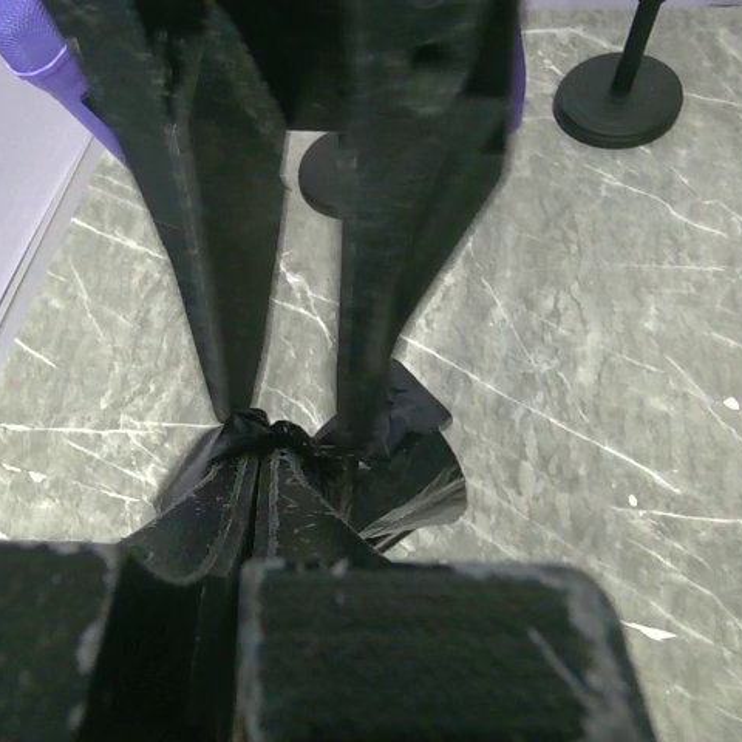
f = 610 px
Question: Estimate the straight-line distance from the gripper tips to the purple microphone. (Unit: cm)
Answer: About 34.2 centimetres.

